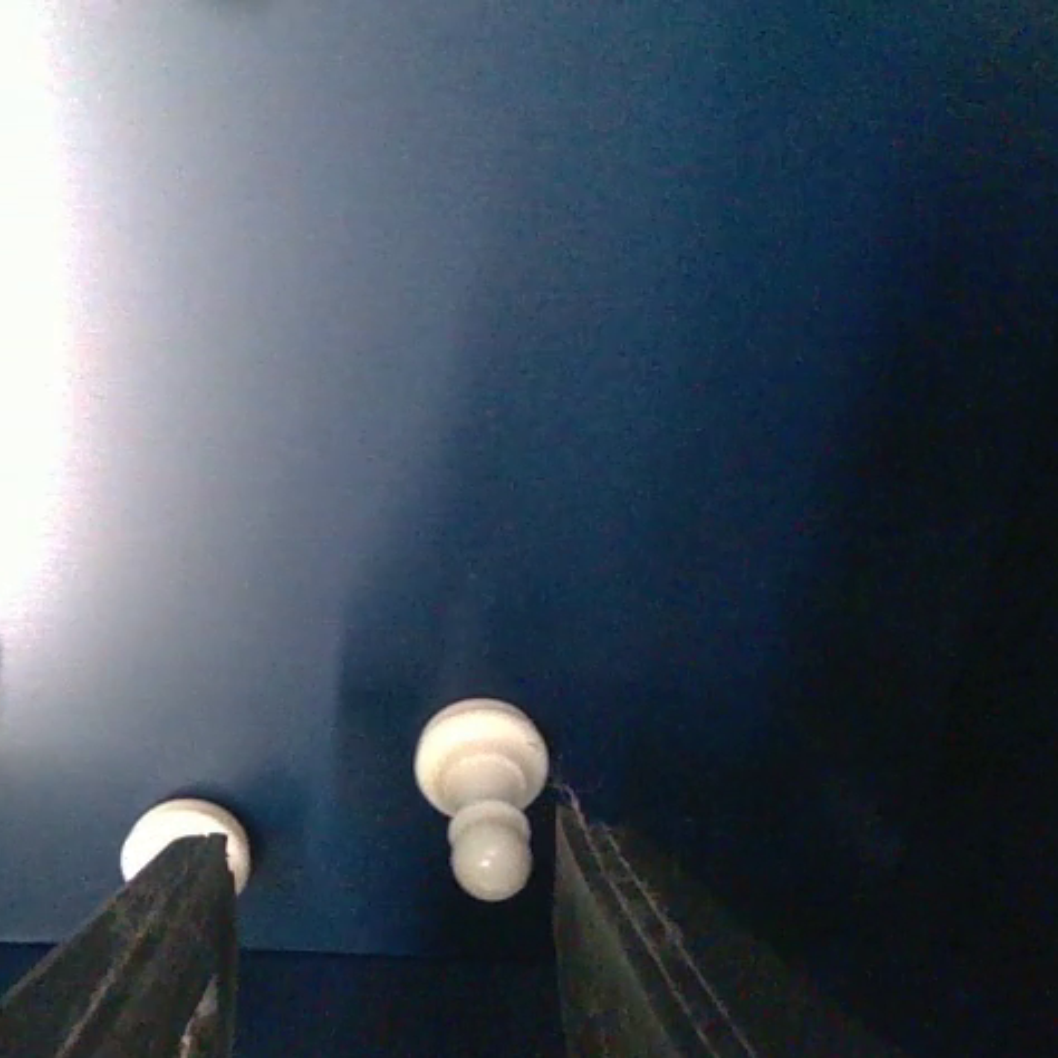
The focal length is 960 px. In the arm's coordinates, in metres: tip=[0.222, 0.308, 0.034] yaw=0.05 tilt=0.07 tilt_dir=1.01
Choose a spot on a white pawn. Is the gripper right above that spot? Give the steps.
White pawn: pixel (481, 764)
Going straight down, the gripper lands at: (411, 769)
Gap right in the image ≈ 0.008 m
Gap up in the image ≈ 0.002 m
Image right, in the arm's axes = (cos(yaw), sin(yaw)) = (cos(0.05), sin(0.05)) = (0.999, 0.050)
Image up, in the arm's axes = (-sin(yaw), cos(yaw)) = (-0.050, 0.999)
Move = gap right · image right + gap up · image up = 0.008 · (0.999, 0.050) + 0.002 · (-0.050, 0.999) = (0.008, 0.002) m
Goal = tip + move = (0.222, 0.308) + (0.008, 0.002) = (0.230, 0.310) m
Distance to move = √(0.008² + 0.002²) = 0.008 m
Lined up (within 0.02 m)? 0.008 < 0.02, so yes
